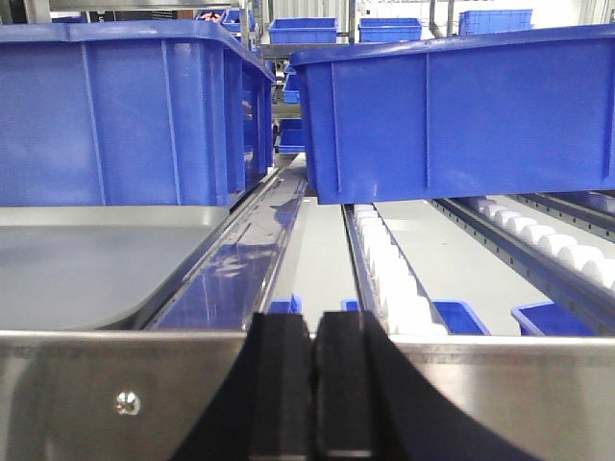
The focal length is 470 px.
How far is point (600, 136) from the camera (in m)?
0.509
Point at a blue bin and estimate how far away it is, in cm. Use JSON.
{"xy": [122, 112], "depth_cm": 41.0}
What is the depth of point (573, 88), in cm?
49.8
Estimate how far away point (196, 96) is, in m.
0.406
